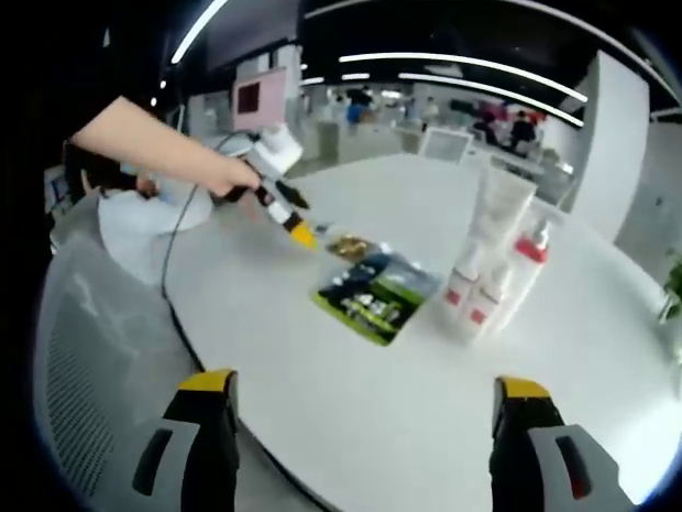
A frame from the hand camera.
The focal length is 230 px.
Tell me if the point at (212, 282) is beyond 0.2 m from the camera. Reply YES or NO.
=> YES.
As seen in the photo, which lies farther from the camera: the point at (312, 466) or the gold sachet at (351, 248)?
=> Farther: the gold sachet at (351, 248)
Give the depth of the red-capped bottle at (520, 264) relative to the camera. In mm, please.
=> 180 mm from the camera.
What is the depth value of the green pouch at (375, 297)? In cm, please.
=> 29.1 cm or so.
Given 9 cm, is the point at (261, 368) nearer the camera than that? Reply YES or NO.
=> NO.
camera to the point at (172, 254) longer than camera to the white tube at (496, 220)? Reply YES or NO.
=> YES.
